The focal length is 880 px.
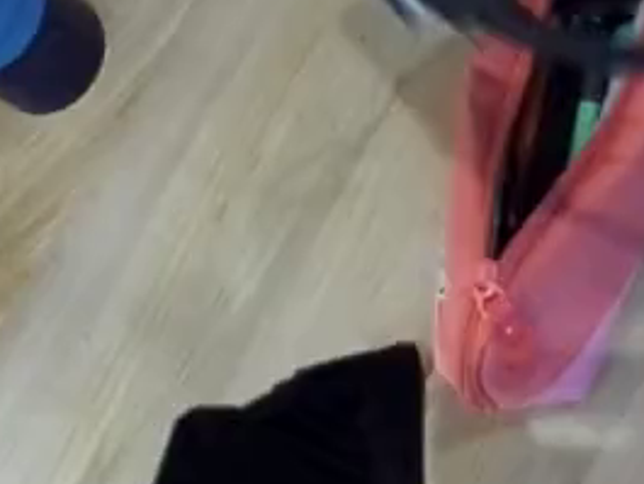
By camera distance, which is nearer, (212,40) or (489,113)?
(489,113)

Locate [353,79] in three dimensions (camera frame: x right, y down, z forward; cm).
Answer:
(1.8, -8.7, 48.5)

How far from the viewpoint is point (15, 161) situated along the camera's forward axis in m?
0.538

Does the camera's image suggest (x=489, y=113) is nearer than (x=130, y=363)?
Yes

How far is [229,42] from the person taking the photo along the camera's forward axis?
1.682ft

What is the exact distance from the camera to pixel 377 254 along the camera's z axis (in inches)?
18.10

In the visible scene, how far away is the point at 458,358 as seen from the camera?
37.5cm

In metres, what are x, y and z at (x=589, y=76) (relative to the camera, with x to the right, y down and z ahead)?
(0.122, -0.075, 0.398)

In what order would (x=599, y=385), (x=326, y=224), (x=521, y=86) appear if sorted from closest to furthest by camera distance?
(x=521, y=86), (x=599, y=385), (x=326, y=224)

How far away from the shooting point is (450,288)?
385 mm

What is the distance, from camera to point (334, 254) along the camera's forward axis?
46.7 cm

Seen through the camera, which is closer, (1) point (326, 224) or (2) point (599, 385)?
(2) point (599, 385)

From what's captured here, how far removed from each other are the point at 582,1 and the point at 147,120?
0.808ft

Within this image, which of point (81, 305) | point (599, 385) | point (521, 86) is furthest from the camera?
point (81, 305)

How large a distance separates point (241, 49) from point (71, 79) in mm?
97

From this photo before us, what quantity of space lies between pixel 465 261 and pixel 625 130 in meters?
0.084

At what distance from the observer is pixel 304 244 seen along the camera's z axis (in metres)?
0.473

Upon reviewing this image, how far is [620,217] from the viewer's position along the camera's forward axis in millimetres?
374

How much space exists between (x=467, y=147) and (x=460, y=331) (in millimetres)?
79

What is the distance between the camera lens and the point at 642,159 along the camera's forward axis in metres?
0.362

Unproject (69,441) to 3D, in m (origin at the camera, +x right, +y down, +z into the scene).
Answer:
(-0.135, 0.108, 0.490)

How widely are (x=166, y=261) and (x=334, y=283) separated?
0.097 m

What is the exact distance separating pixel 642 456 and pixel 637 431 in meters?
0.012
